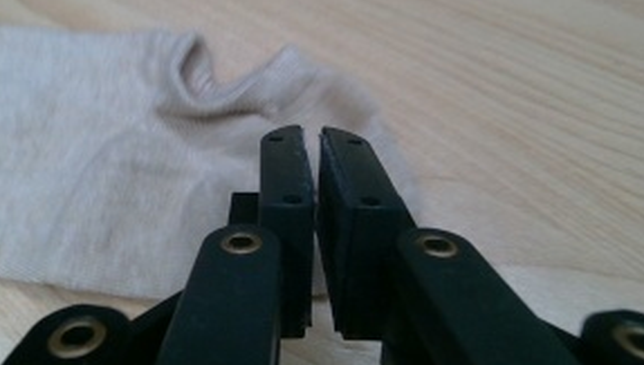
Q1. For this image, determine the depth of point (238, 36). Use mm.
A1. The depth is 160 mm.

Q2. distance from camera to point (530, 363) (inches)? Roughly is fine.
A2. 2 in or so.

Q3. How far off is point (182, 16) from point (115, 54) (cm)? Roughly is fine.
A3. Around 3 cm.

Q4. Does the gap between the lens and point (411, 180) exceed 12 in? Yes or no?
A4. No.

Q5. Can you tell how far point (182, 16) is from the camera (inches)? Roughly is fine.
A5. Roughly 6 in from the viewpoint.

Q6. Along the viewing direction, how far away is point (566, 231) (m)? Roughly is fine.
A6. The camera is 0.14 m from point (566, 231).

